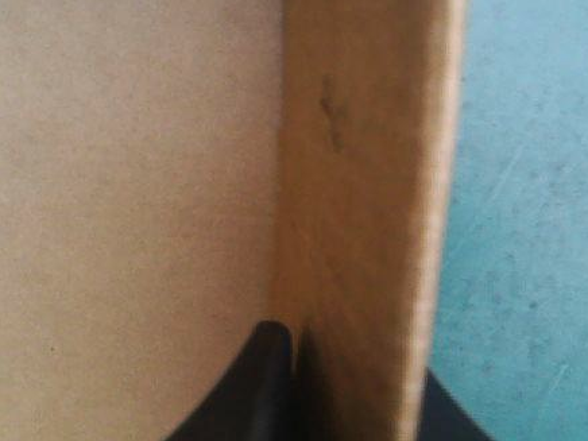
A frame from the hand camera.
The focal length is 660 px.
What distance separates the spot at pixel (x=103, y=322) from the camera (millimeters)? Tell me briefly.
It's about 172mm away.
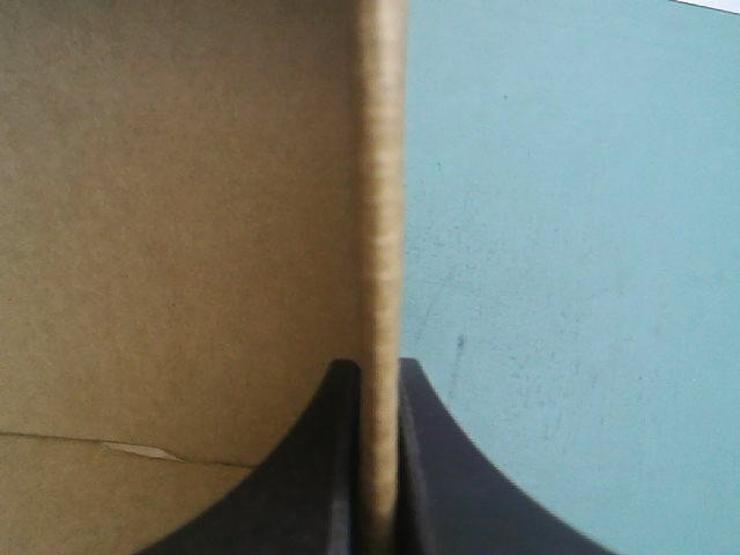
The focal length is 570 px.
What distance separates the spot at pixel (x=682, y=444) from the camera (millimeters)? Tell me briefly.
It's about 402mm away.
